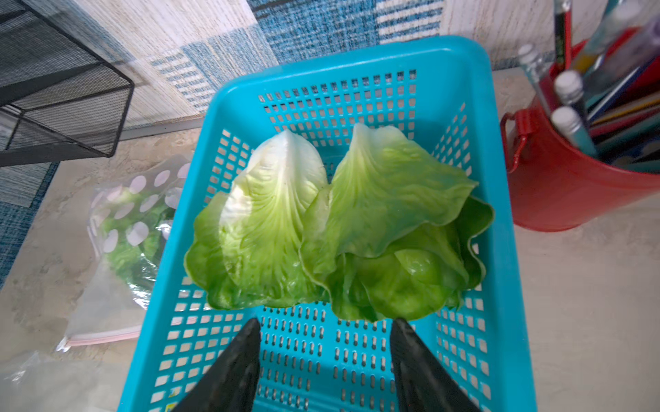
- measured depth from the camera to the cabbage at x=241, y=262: 0.196 metres
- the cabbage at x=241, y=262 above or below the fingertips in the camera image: Above
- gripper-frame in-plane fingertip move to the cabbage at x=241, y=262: Left by 0.073 metres, down by 0.041 metres
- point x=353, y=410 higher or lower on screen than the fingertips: Lower
